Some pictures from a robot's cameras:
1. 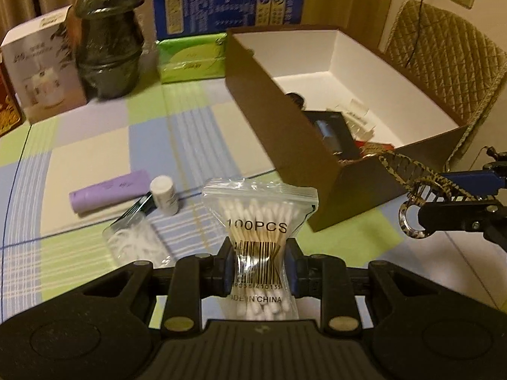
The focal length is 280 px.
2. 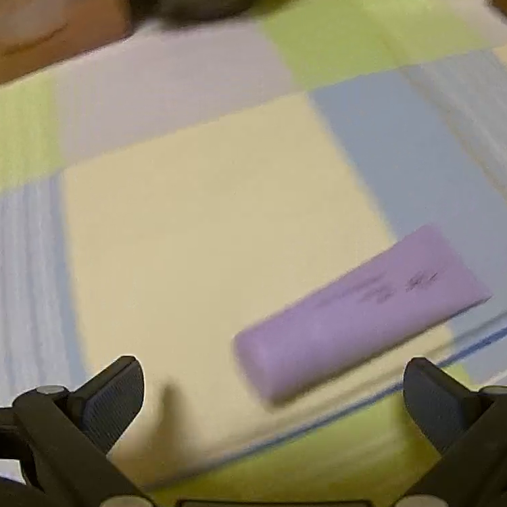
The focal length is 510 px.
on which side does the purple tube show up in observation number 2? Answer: right
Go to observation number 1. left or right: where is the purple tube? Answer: left
